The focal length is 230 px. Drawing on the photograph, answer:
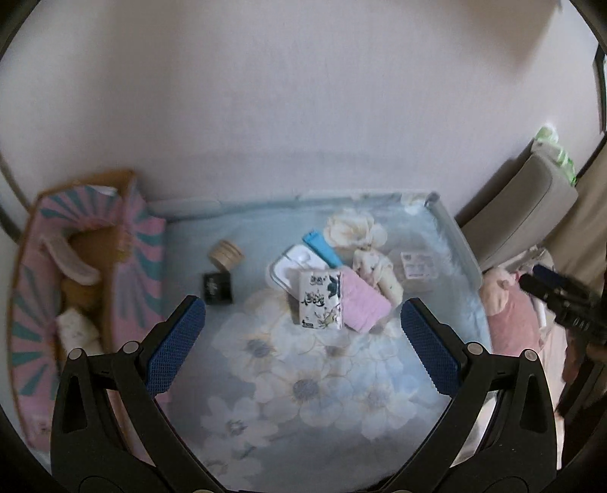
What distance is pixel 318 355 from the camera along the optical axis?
0.801 feet

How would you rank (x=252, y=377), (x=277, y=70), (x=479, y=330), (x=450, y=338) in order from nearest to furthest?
(x=450, y=338) → (x=277, y=70) → (x=252, y=377) → (x=479, y=330)

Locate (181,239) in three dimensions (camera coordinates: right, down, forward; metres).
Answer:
(-0.163, -0.008, 0.280)

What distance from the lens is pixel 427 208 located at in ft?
1.33

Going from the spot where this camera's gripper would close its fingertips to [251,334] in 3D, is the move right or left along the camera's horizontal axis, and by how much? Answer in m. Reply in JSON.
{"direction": "left", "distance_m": 0.058}

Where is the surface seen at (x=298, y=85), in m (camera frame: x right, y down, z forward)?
(-0.005, -0.154, 0.187)

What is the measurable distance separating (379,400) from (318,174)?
296 millimetres

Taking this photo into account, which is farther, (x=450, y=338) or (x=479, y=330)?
(x=479, y=330)

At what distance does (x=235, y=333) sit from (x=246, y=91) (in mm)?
252

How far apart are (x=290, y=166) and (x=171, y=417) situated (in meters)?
0.33

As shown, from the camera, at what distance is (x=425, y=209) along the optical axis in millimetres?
404

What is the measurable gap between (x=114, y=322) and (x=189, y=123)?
0.19m

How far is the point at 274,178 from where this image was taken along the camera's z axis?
0.28m

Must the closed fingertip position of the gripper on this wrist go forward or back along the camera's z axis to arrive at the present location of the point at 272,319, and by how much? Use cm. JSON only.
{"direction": "forward", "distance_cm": 12.8}

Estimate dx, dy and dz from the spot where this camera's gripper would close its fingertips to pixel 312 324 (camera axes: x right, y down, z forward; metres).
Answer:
(0.009, 0.054, 0.120)

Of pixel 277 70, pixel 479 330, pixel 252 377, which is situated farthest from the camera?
pixel 479 330

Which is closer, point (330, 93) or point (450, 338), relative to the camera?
point (450, 338)

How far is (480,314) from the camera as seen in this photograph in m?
0.29

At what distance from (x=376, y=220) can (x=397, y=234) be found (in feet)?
0.14

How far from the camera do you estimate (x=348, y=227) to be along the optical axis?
344 millimetres

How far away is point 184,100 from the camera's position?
0.16m

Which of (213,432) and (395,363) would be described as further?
(395,363)

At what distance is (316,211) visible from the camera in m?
0.34

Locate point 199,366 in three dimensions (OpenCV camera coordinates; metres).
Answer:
(-0.115, 0.134, 0.214)

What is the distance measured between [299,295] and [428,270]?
21.3 centimetres

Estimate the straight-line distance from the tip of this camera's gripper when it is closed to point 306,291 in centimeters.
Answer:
12.4

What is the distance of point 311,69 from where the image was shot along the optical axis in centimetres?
17.4
